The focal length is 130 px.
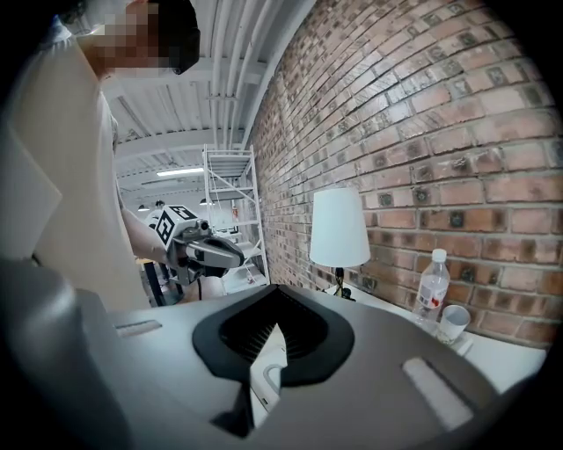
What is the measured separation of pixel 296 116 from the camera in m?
0.73

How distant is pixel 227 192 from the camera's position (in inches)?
63.82

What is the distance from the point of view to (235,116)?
1.95 m

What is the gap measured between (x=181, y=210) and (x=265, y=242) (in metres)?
1.47

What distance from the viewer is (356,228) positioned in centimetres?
29.8

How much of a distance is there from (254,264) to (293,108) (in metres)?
2.19

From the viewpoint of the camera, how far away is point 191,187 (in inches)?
142.31

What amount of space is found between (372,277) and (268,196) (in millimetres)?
1178

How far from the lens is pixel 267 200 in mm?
1416

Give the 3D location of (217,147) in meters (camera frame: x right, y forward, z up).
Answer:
(-1.473, 2.605, 1.718)

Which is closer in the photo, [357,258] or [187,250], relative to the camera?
[187,250]

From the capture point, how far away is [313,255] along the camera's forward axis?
0.35 metres

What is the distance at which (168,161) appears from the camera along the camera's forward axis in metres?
2.61

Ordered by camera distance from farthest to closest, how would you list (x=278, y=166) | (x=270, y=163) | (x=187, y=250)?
(x=270, y=163)
(x=278, y=166)
(x=187, y=250)

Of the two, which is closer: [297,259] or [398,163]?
[398,163]

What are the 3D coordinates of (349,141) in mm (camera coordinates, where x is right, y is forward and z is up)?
(264, 445, 319)

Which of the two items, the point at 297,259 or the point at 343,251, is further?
the point at 297,259

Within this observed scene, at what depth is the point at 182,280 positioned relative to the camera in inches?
8.92

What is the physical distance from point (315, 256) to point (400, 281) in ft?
1.02

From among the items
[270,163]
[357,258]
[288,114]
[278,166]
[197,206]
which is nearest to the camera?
[357,258]

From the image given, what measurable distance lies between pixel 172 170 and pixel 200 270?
4192 mm

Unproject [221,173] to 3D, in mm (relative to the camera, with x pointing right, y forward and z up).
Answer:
(-973, 1928, 782)

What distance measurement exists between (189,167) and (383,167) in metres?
4.31
